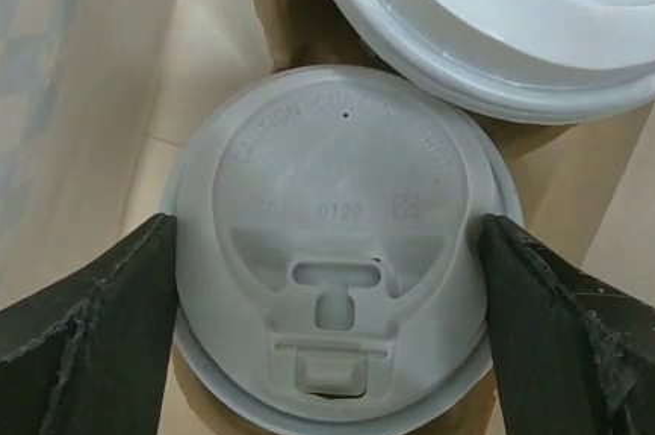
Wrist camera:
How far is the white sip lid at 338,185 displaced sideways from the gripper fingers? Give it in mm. right: 1
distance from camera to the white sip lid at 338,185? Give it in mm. 134
